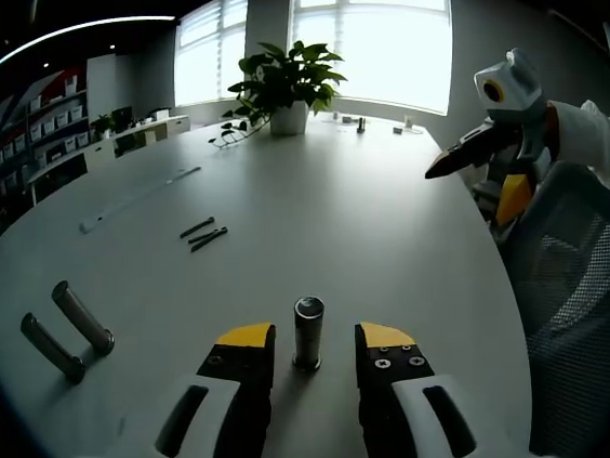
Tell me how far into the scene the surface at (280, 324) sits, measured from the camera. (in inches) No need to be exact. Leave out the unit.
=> 6
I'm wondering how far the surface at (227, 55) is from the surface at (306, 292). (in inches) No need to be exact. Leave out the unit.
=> 142
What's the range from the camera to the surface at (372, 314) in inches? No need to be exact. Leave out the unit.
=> 7
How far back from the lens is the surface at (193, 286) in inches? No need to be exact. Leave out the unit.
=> 7
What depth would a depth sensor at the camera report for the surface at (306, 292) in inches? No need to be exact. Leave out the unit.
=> 7
